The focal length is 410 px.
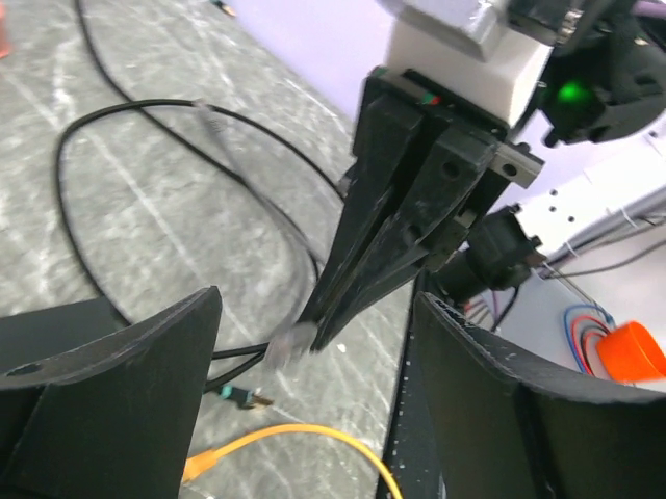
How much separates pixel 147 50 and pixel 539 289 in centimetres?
75.8

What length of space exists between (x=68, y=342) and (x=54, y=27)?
361 millimetres

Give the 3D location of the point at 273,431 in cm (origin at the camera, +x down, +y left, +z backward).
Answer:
(14.2, 4.6, -31.9)

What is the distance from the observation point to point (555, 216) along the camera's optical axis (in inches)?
17.66

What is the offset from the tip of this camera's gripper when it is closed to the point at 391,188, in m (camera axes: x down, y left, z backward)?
(-0.045, -0.032, -0.028)

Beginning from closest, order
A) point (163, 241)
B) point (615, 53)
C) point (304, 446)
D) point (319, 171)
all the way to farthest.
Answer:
point (615, 53), point (304, 446), point (163, 241), point (319, 171)

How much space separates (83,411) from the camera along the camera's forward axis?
7.0 cm

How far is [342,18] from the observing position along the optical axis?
0.654 metres

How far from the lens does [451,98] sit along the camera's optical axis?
159mm

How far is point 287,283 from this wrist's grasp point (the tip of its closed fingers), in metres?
0.275

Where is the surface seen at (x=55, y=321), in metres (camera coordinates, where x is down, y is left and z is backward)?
(0.044, 0.175, -0.256)

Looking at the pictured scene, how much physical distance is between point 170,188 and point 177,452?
0.330 meters

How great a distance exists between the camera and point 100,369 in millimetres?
77

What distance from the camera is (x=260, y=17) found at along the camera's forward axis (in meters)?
0.682

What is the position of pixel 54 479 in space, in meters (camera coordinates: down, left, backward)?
(0.038, 0.046, -0.067)

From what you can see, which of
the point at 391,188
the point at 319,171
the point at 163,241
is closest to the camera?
the point at 391,188

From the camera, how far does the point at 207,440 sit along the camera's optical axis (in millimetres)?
295

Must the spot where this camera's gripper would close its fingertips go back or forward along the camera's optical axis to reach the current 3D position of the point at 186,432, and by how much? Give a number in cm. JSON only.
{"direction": "back", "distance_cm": 2.9}

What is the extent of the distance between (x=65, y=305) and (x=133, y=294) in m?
0.060

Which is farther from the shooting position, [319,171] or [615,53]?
[319,171]

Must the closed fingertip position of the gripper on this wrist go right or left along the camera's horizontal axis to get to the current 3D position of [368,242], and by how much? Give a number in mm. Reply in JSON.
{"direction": "right", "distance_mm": 23}

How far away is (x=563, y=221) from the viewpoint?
1.457 ft

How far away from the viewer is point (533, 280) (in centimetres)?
78.3

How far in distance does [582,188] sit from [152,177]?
1.461 ft

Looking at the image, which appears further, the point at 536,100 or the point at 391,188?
the point at 536,100

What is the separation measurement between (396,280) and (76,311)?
21.0cm

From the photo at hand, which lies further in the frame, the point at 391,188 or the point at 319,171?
the point at 319,171
